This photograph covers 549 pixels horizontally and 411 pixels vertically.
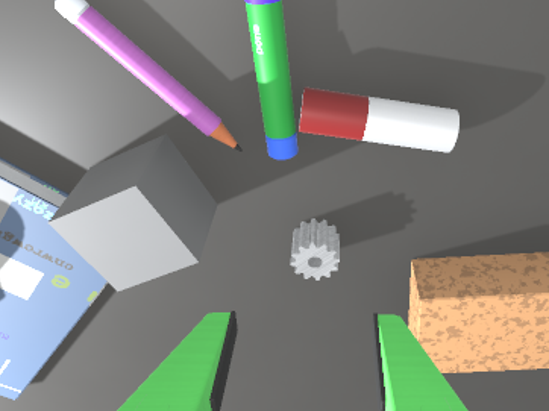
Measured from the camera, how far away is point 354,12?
18.4cm

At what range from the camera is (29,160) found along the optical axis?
239mm

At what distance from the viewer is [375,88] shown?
0.200 meters

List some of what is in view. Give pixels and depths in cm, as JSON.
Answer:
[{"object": "marker", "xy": [264, 14], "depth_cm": 17.6}, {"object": "pen", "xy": [141, 65], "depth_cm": 19.7}, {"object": "block", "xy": [138, 214], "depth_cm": 19.7}, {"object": "gear", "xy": [316, 244], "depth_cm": 22.9}, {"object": "battery", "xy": [378, 120], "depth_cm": 19.0}, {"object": "box", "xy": [534, 308], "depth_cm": 22.4}]

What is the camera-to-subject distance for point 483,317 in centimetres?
23.0

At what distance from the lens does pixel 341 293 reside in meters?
0.272

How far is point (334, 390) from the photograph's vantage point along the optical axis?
0.328m

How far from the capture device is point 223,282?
0.275 meters

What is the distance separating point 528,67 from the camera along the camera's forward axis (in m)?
0.187
